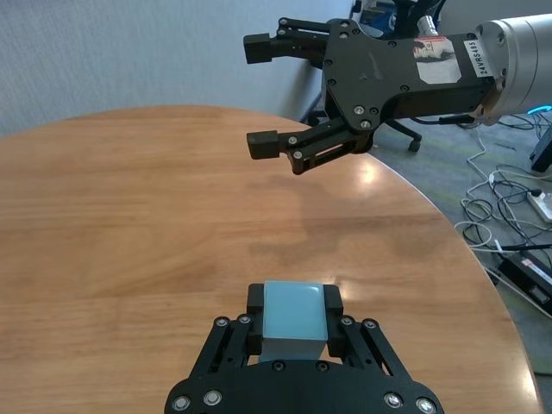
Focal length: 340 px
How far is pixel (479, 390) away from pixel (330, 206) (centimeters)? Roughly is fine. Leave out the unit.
19
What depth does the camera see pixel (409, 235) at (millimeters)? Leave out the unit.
330
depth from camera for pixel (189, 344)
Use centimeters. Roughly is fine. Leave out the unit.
24
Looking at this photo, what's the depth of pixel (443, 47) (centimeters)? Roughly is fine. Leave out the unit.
21
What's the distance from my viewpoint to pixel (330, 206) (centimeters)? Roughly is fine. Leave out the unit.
35
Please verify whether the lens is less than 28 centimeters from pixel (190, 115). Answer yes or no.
No.
